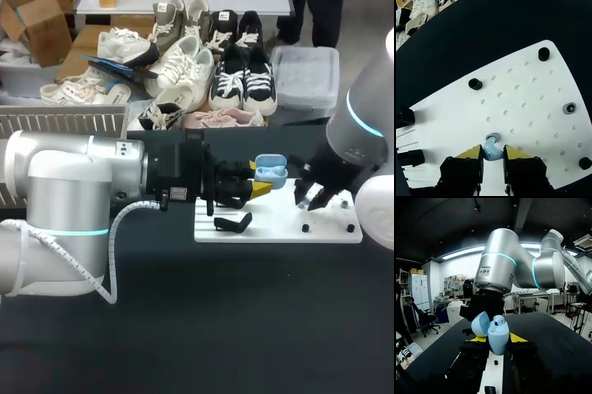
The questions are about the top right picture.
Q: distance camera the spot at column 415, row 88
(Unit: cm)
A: 19.3 cm
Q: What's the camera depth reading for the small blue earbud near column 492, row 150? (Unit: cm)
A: 9.0 cm
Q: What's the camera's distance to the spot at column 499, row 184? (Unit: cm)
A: 12.1 cm
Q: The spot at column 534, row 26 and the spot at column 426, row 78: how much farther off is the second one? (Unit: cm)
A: 4.2 cm
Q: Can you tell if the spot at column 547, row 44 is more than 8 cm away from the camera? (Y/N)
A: Y
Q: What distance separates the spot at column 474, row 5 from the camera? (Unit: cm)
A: 18.4 cm
